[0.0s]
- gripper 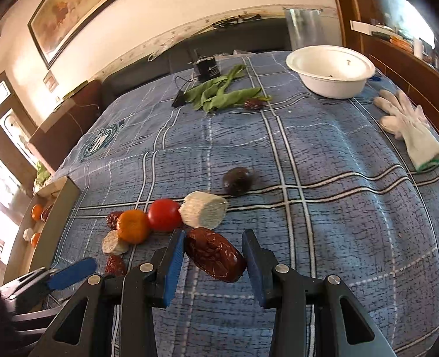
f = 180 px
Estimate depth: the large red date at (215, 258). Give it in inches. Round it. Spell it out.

four inches

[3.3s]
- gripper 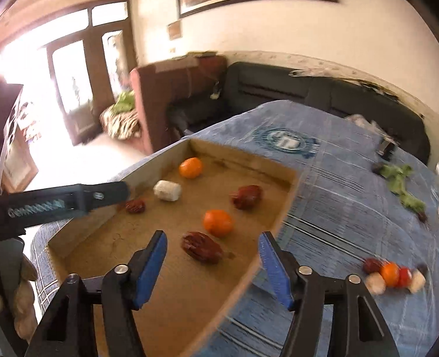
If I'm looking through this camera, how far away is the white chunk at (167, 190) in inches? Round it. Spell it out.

nine inches

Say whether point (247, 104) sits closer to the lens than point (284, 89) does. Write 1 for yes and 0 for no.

0

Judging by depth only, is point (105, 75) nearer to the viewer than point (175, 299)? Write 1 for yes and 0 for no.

0

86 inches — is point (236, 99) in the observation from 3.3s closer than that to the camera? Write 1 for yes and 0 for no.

1

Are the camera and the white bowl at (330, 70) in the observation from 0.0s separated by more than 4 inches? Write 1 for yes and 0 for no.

1

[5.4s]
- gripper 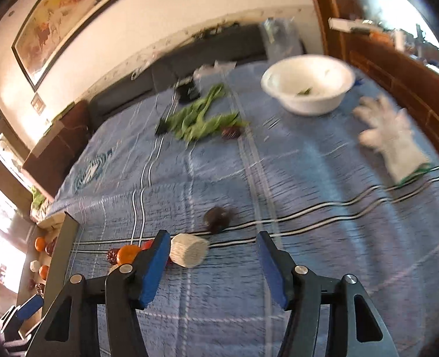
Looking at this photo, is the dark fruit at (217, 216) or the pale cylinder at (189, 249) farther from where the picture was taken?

the dark fruit

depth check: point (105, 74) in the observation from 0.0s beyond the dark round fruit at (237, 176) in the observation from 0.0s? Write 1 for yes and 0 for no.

1

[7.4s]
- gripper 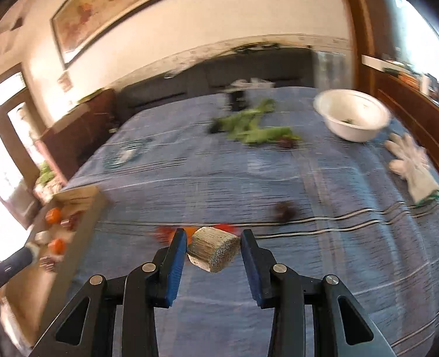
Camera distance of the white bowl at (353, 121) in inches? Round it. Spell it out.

eleven inches

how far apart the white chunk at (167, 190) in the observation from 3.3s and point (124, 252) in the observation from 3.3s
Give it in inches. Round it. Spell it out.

four inches

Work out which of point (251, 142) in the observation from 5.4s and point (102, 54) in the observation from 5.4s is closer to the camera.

point (251, 142) in the observation from 5.4s

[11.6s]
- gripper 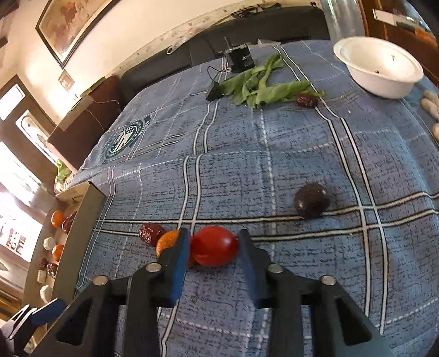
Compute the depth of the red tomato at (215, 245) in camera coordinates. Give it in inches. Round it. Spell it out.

four inches

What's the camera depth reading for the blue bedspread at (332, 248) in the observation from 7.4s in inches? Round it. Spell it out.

six inches

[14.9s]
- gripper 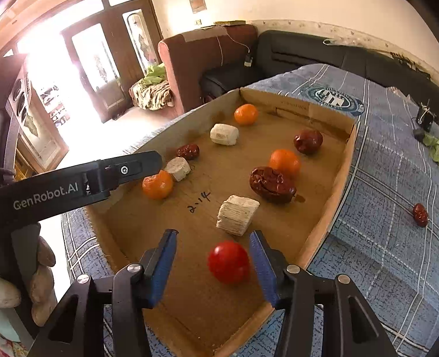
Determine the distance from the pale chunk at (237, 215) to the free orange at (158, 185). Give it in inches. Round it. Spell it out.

three inches

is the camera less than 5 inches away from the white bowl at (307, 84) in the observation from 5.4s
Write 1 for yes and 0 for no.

0

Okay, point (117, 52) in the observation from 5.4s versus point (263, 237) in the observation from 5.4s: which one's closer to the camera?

point (263, 237) in the observation from 5.4s

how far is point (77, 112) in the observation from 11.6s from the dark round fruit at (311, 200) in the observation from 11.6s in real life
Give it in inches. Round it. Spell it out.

sixty-eight inches

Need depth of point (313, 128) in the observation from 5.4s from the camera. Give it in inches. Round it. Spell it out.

nine inches

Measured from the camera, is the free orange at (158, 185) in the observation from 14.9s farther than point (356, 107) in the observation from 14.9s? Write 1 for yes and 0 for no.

0

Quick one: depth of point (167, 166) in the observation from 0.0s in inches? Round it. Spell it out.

eight inches

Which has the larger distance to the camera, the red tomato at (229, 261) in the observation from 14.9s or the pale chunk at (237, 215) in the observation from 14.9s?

the pale chunk

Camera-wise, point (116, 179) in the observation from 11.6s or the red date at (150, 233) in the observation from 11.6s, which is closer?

the red date at (150, 233) in the observation from 11.6s

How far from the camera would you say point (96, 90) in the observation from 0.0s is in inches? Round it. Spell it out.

fifty-three inches

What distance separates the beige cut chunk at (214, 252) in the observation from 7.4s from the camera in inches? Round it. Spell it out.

four inches

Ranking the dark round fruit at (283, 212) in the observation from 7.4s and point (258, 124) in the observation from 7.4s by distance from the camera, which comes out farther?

point (258, 124) in the observation from 7.4s

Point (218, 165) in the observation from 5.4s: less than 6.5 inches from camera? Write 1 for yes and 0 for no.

0

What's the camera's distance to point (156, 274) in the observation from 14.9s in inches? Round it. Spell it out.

three inches

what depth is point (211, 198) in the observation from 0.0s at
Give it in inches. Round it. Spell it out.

five inches

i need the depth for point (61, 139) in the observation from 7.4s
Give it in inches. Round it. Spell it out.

forty-one inches

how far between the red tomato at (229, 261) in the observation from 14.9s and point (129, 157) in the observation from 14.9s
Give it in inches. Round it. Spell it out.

four inches

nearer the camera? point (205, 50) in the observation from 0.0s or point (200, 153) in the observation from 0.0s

point (200, 153) in the observation from 0.0s

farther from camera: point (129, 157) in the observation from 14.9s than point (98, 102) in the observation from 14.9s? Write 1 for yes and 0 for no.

0

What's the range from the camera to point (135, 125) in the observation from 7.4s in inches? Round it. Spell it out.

twenty-two inches

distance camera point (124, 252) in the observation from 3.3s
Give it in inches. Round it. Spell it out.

seven inches

